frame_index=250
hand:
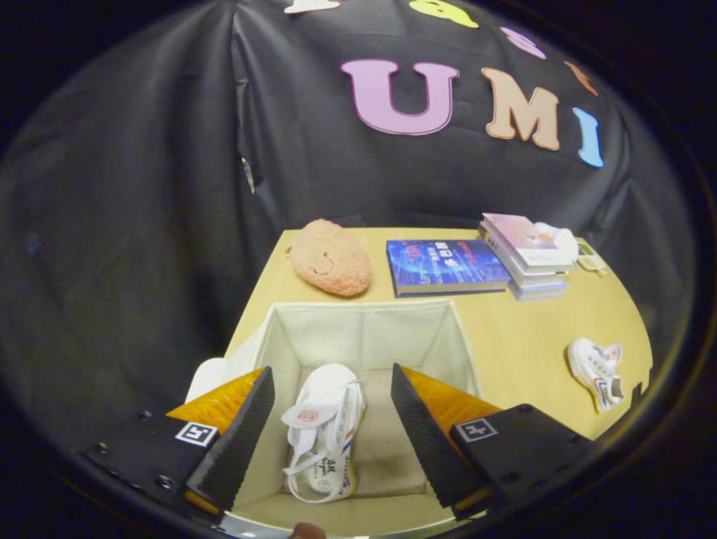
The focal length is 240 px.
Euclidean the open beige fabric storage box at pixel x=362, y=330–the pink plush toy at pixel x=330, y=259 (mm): 204
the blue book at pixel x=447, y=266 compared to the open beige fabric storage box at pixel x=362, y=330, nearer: open beige fabric storage box
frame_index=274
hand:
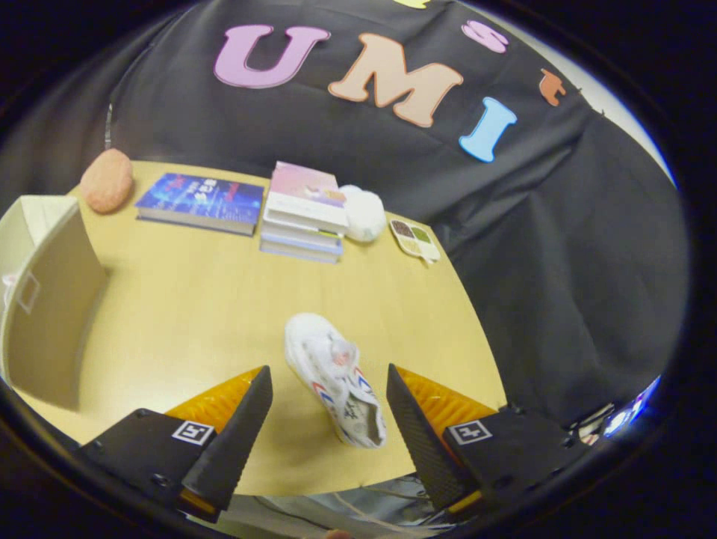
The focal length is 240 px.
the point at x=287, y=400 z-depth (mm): 265
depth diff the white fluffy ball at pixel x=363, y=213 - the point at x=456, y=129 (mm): -129
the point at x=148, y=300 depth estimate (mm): 259
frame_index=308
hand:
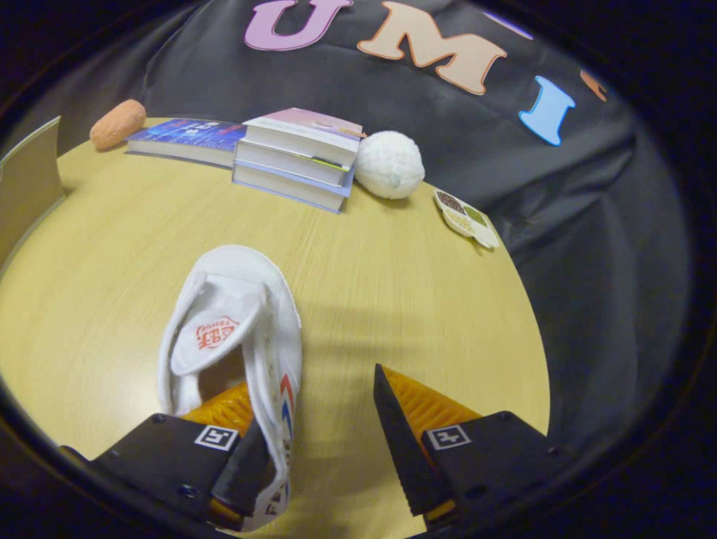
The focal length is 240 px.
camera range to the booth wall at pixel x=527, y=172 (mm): 566
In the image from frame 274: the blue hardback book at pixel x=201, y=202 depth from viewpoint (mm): 399
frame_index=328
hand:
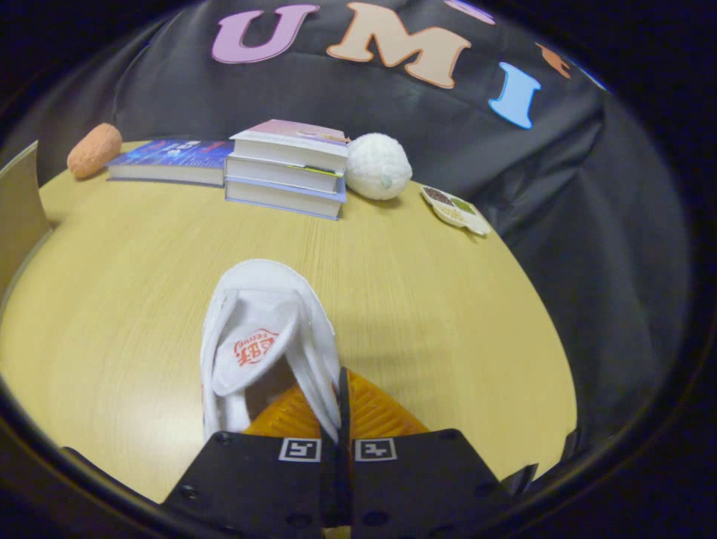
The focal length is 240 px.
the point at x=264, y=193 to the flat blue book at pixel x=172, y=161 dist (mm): 188
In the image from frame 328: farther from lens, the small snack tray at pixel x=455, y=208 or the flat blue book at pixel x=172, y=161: small snack tray
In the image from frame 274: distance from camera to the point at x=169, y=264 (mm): 318
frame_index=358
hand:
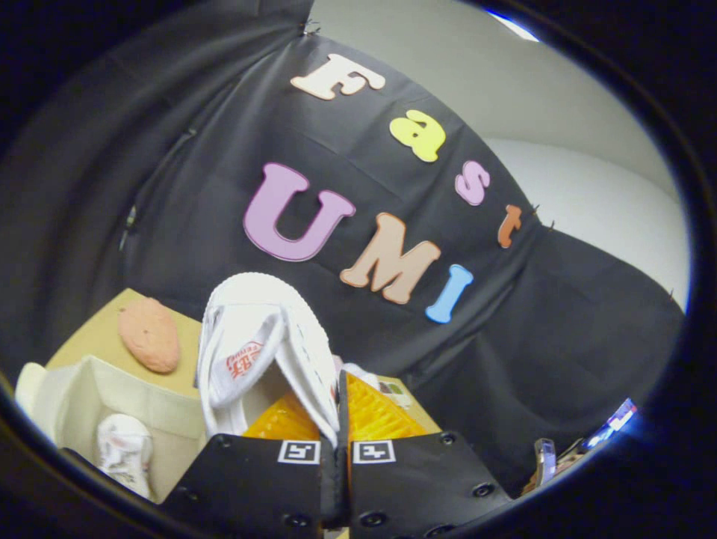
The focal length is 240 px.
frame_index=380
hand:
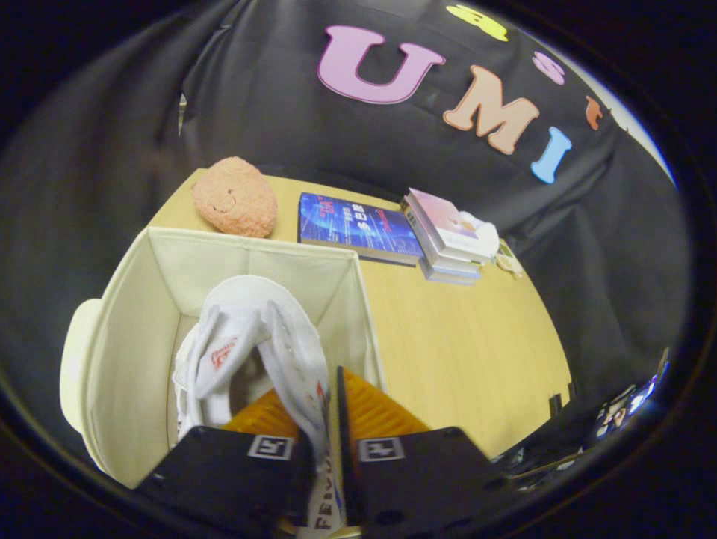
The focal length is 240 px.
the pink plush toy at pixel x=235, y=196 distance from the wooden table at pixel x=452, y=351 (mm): 480
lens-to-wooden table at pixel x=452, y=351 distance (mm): 401
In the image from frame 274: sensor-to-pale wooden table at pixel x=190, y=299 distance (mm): 302
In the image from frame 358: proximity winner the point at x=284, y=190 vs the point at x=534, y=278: point at x=284, y=190
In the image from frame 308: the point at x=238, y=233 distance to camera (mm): 243
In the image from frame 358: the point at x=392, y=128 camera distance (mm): 767
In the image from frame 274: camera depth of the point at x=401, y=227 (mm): 739
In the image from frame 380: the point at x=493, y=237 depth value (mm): 586
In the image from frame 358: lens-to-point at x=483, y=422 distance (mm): 975
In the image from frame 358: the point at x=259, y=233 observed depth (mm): 709
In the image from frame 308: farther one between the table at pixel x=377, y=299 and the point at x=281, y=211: point at x=281, y=211
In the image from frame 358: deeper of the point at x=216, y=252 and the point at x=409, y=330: point at x=409, y=330
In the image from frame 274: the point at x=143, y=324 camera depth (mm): 232
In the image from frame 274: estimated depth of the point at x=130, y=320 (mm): 221
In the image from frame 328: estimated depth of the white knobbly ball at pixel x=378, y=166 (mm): 356
